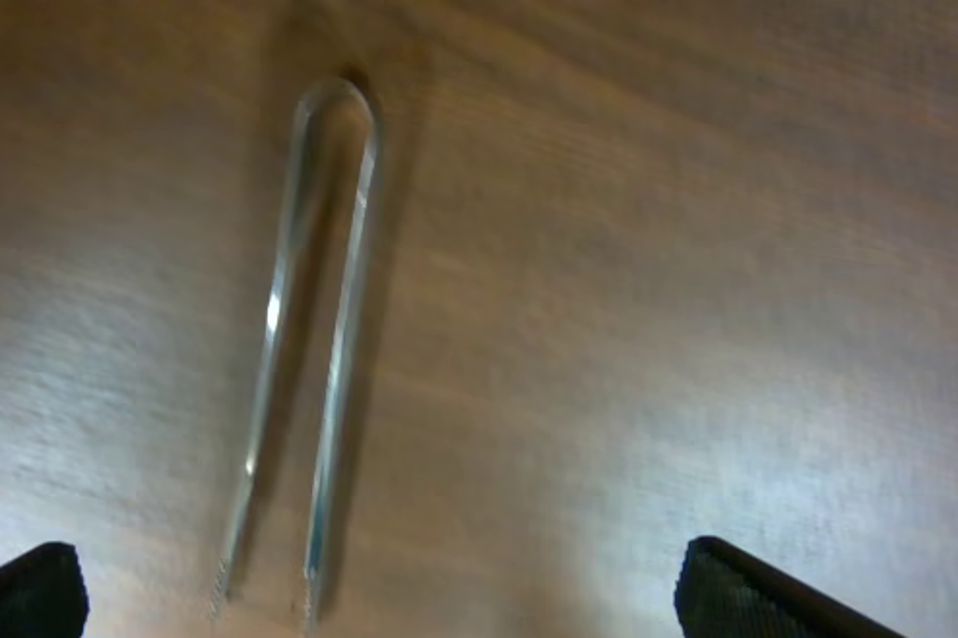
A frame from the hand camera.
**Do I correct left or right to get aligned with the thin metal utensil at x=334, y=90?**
It's left for the thin metal utensil at x=334, y=90.

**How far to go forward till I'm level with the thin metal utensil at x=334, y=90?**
12.0cm in the pointing direction.

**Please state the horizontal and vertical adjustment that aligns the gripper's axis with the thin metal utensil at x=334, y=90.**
Move 1.4cm to the left and 6.0cm up.

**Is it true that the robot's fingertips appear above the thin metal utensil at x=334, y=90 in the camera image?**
No.

